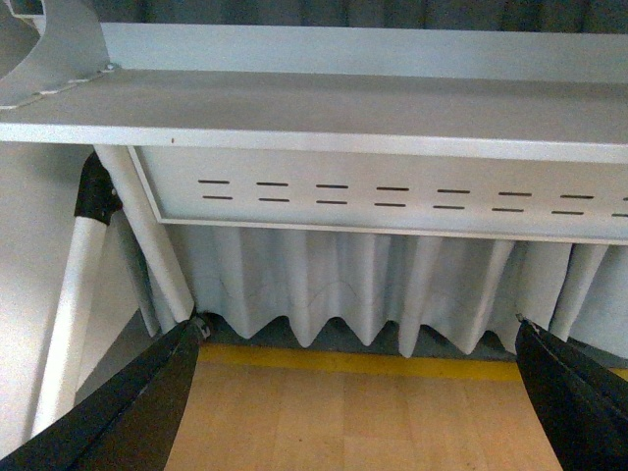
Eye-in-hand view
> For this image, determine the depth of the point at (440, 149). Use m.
about 0.390 meters
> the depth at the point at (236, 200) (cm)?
about 59.6 centimeters
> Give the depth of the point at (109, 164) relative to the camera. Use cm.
about 52.2 centimeters
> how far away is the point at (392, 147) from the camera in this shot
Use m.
about 0.389 meters
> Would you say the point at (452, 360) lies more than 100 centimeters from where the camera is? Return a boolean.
false
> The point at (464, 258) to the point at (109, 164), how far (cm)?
about 59.2 centimeters
